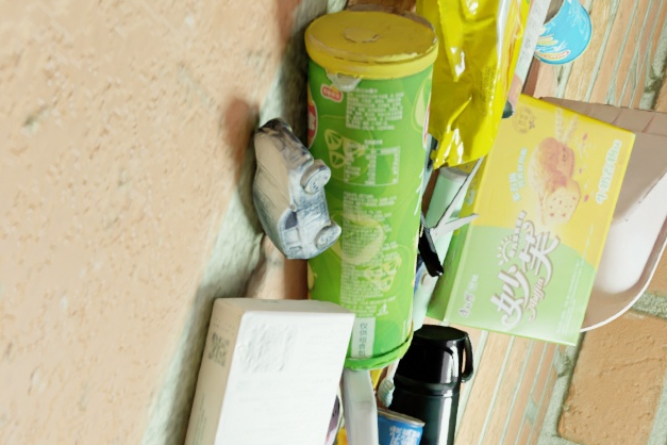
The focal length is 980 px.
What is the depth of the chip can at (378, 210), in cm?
57.9
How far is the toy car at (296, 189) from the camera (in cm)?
51.0
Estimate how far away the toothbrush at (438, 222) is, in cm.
83.0
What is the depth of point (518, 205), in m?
0.85
